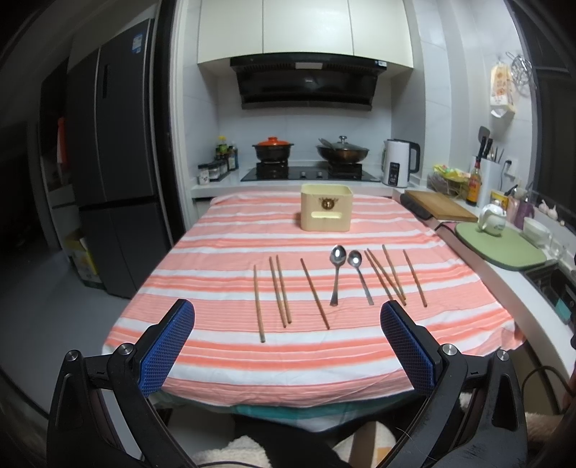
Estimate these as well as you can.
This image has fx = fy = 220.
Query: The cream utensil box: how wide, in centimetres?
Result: 15.7 centimetres
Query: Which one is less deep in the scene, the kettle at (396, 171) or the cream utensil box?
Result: the cream utensil box
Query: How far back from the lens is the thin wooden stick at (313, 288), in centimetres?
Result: 45.4 centimetres
